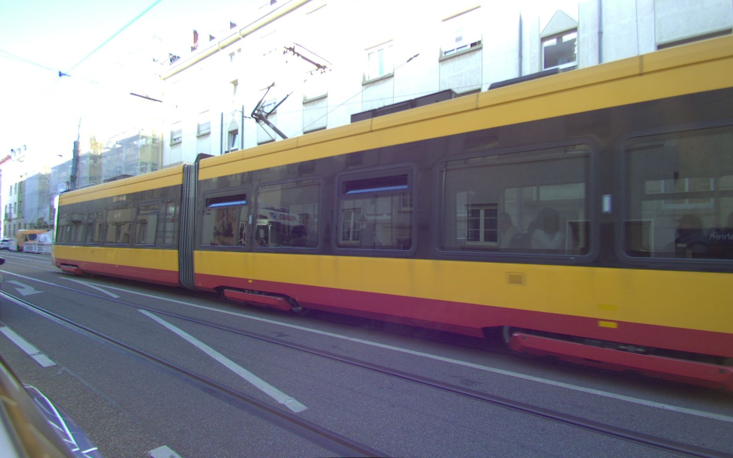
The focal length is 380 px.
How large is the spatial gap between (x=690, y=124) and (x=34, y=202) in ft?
213

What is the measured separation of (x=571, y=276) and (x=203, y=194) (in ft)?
25.1

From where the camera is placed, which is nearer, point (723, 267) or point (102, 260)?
point (723, 267)

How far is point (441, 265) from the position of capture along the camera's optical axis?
16.1 ft

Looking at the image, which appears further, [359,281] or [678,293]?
[359,281]

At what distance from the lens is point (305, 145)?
22.0 feet

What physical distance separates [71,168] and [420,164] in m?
47.4

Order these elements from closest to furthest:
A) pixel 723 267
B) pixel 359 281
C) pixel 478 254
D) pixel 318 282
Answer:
1. pixel 723 267
2. pixel 478 254
3. pixel 359 281
4. pixel 318 282

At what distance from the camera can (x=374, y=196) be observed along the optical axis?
5515 mm

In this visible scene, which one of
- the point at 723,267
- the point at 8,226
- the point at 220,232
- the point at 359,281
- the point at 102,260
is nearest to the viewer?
the point at 723,267

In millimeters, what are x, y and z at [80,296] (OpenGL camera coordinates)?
(-7227, -1717, -9824)

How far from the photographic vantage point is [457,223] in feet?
15.6

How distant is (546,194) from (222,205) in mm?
6661

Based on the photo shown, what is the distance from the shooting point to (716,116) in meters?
3.40

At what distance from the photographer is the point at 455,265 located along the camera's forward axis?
477cm

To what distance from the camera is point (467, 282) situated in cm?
466

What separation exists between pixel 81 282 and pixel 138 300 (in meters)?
6.02

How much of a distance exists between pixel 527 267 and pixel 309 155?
3978mm

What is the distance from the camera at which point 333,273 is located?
19.9ft

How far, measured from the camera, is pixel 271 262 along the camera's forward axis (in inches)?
276

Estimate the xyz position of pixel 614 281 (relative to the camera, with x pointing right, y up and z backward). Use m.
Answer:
(2.49, -0.51, -3.74)

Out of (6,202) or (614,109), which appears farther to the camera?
(6,202)

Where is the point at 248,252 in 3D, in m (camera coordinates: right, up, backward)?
(-2.23, -0.48, -7.54)
